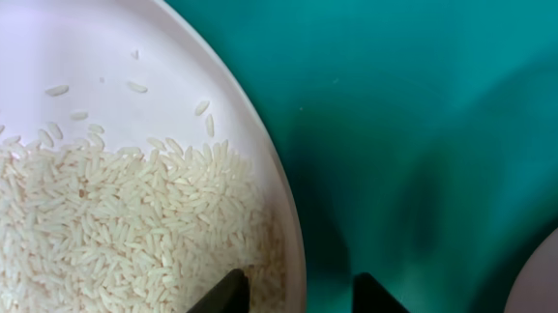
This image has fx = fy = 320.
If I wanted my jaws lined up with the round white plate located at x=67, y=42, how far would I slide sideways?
Left 7.0cm

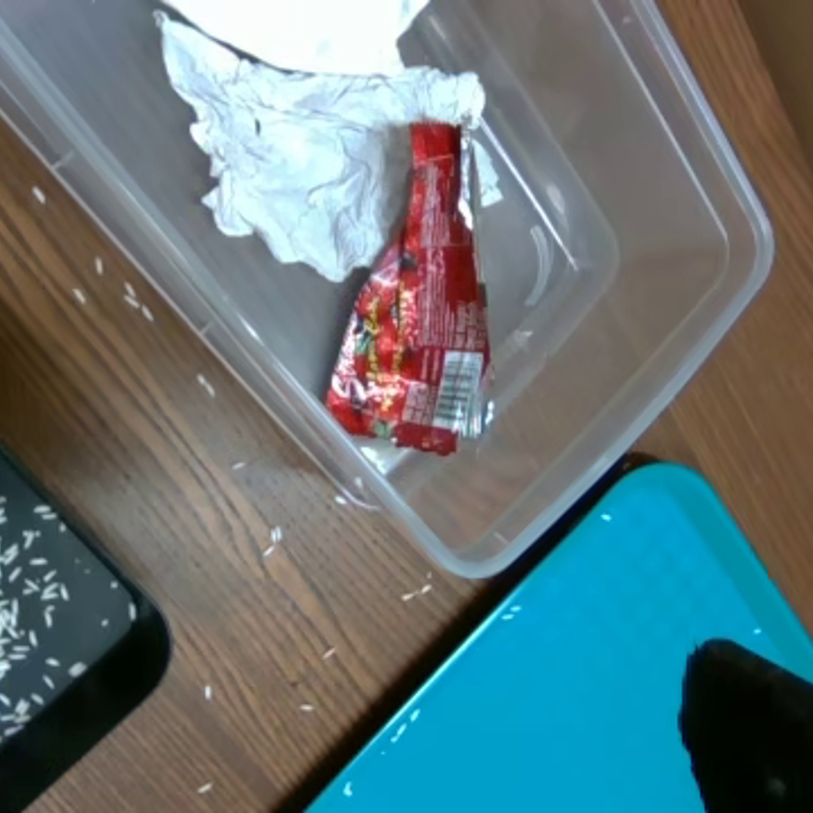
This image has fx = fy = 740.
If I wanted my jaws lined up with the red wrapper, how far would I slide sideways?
Right 3.3cm

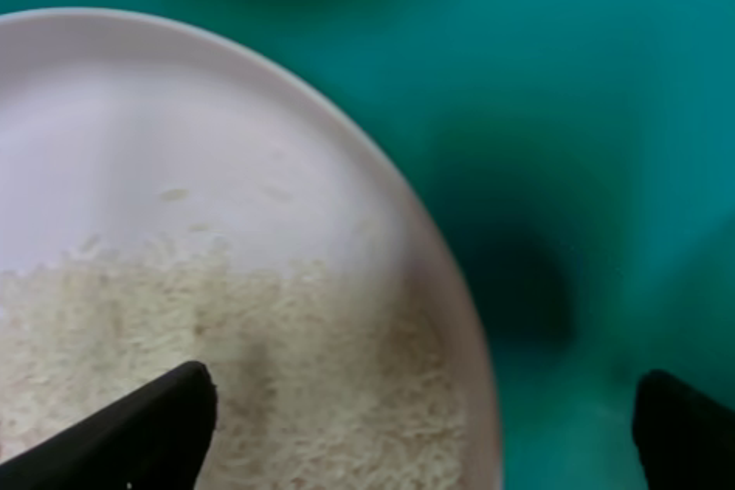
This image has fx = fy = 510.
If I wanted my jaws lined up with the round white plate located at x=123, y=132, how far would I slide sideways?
Left 7.5cm

